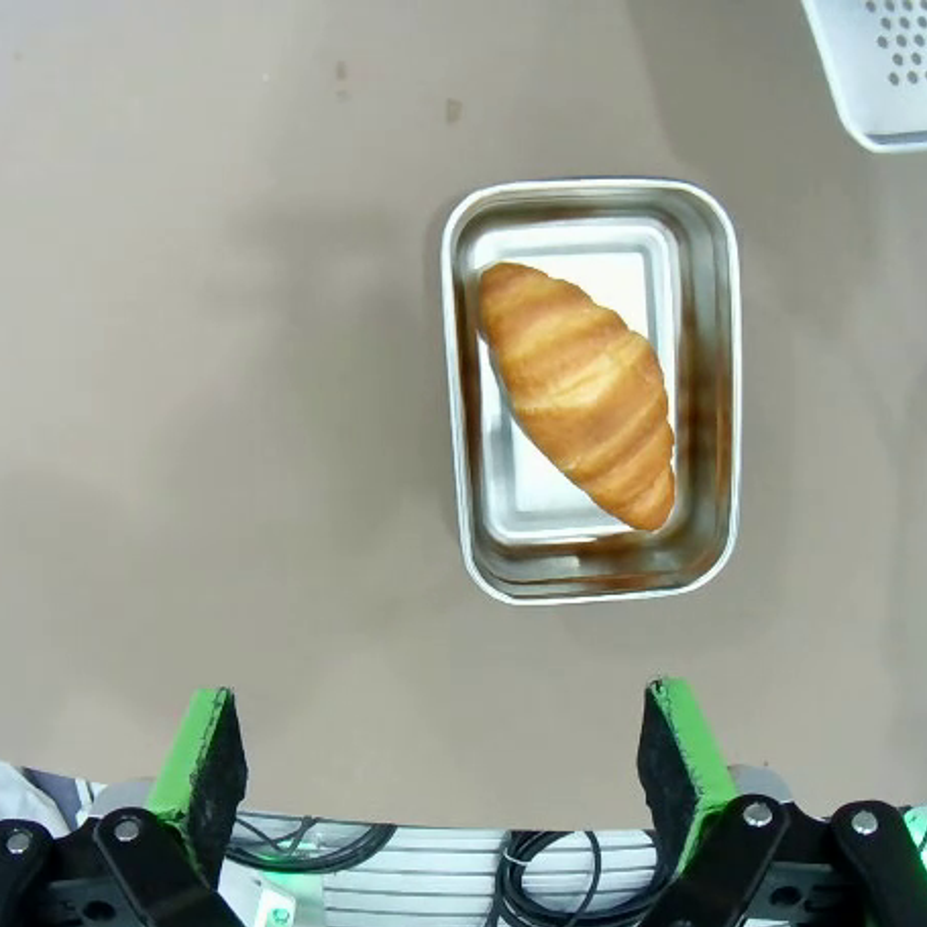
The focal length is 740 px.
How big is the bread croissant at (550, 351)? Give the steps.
Actual size ~ 12.7 cm
Edges: (481, 282), (674, 475)
Size in the image = sqrt((674 - 481)**2 + (475 - 282)**2) = 273 px
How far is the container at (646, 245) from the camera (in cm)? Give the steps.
Actual size ~ 19.7 cm
Edges: (585, 181), (605, 598)
Size in the image = sqrt((605 - 585)**2 + (598 - 181)**2) = 417 px
Distance from the camera = focal length * actual size / size in the image = 740 * 19.7 / 417 = 35.0 cm
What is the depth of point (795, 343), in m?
0.344
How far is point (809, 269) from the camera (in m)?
0.333
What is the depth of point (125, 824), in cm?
9.2
